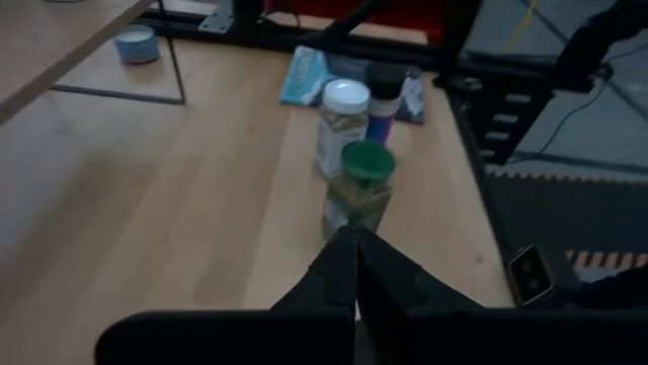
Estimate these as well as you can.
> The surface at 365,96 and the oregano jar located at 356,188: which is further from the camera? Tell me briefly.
The surface at 365,96, it's more distant.
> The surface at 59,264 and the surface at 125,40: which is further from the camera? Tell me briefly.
The surface at 125,40, it's more distant.
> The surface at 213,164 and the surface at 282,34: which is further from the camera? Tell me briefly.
The surface at 282,34, it's more distant.
